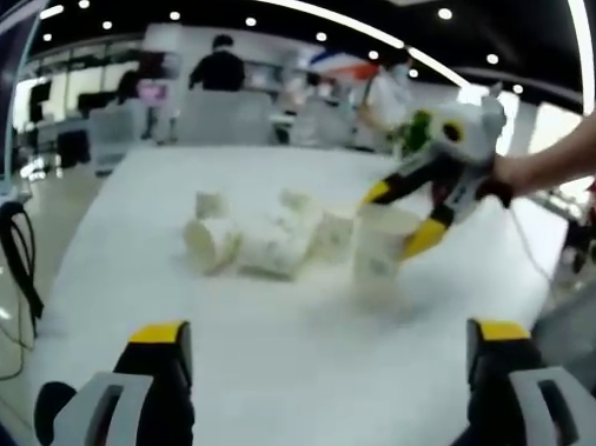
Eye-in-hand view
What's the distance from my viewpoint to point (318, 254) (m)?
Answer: Around 0.386 m.
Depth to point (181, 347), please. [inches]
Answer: 3.3 in.
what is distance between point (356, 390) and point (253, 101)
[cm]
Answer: Roughly 119.3 cm.
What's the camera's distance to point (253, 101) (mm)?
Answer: Around 1094 mm.
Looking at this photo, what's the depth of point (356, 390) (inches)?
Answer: The depth is 7.9 in.
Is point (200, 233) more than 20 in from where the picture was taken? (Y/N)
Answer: N.
